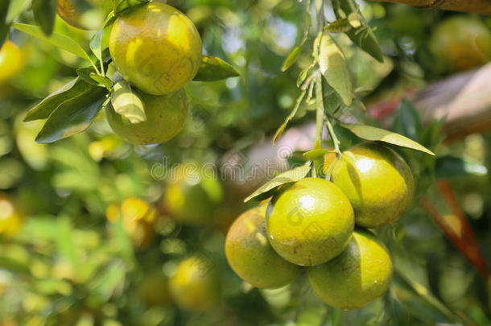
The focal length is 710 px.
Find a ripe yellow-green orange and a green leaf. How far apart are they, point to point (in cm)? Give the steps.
Ripe yellow-green orange: pixel (310, 221), depth: about 47.2 cm
Green leaf: pixel (384, 137), depth: about 49.6 cm
Gap across the image: about 7.8 cm
Depth gap = 49.6 - 47.2 = 2.4 cm
Total distance = sqrt(gap across the image^2 + depth gap^2) = sqrt(7.8^2 + 2.4^2) = 8.2 cm
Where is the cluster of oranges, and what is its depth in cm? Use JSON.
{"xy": [327, 229], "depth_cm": 47.0}
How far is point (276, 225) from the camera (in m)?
0.480
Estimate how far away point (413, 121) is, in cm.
65.6
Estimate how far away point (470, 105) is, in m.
0.722
